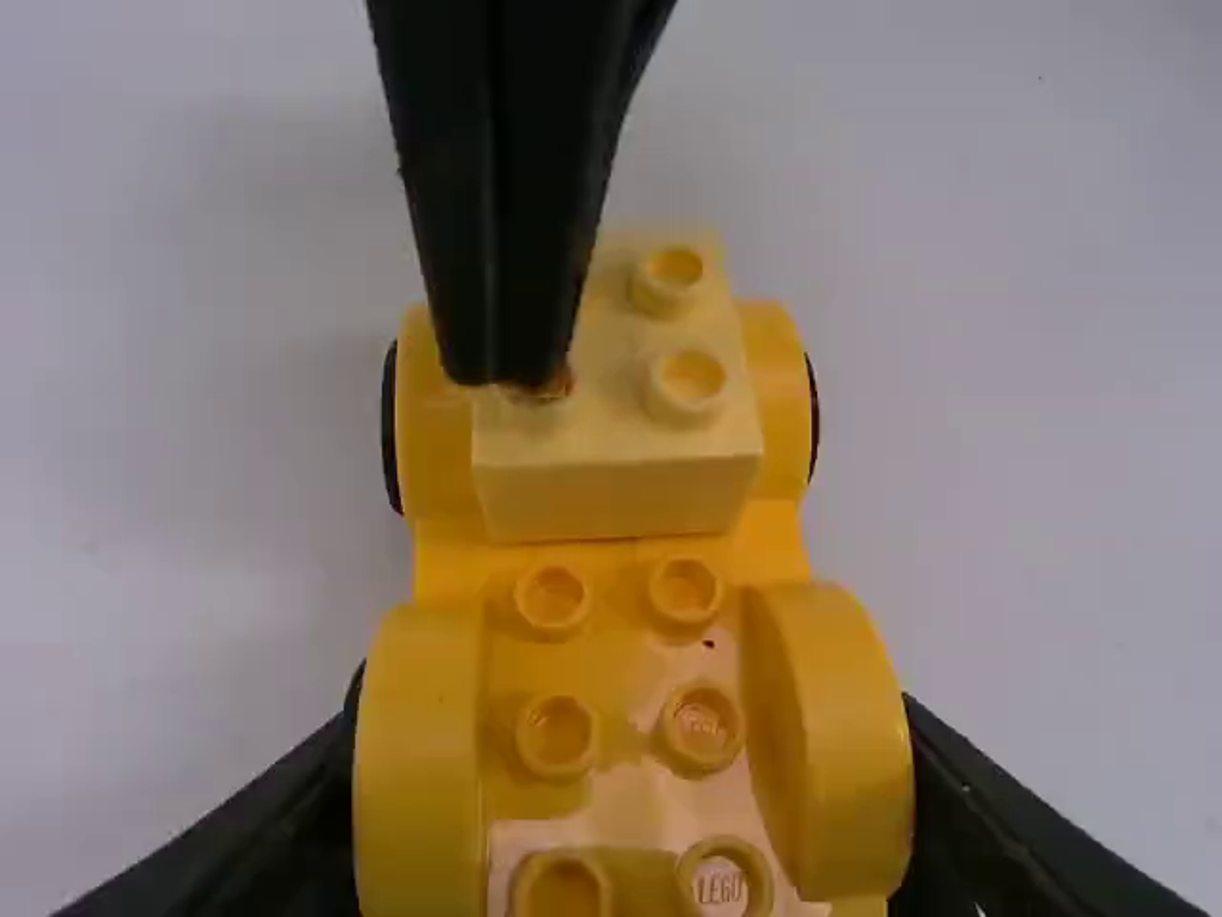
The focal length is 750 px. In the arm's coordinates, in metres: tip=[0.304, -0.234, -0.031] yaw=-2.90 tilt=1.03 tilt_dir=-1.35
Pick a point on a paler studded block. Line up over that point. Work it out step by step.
Paler studded block: at (615, 493)
Going straight down, the gripper lands at: (631, 736)
Offset right in the picture ≈ -0.002 m
Offset up in the picture ≈ 0.019 m
Picture right, in the arm's axes = (cos(yaw), sin(yaw)) = (cos(-2.90), sin(-2.90)) = (-0.971, -0.239)
Picture up, in the arm's axes = (-sin(yaw), cos(yaw)) = (0.239, -0.971)
Move = offset right · picture right + offset up · picture up = -0.002 · (-0.971, -0.239) + 0.019 · (0.239, -0.971) = (0.006, -0.018) m
New position = tip + move = (0.304, -0.234) + (0.006, -0.018) = (0.310, -0.252) m
Distance to move = √(0.006² + (-0.018)²) = 0.019 m
Already lined up (within 0.02 m)? 0.019 < 0.02, so yes
